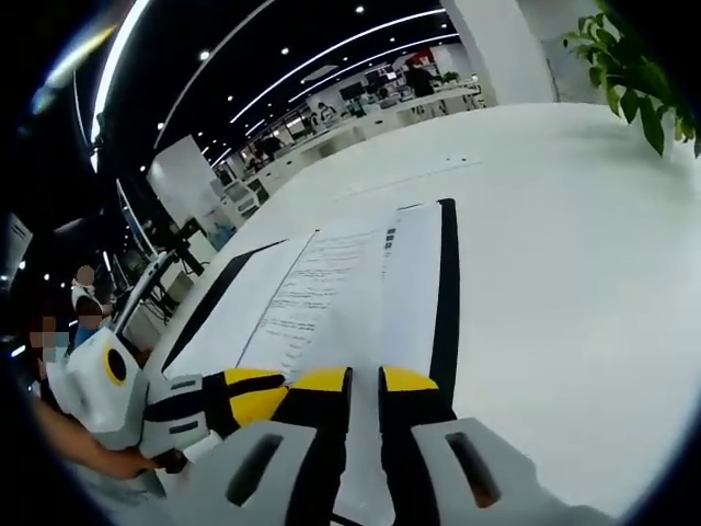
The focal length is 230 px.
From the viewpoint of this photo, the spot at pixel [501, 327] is 12.6 cm away.
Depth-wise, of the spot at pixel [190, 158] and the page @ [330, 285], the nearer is the page @ [330, 285].
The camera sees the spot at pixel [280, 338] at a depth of 19.9 cm.
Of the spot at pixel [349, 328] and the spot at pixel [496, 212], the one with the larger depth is the spot at pixel [496, 212].
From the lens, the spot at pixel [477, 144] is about 36.6 cm away.
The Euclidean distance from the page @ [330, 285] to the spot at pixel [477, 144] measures 39.6 cm.
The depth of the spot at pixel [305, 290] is 23.5 cm.
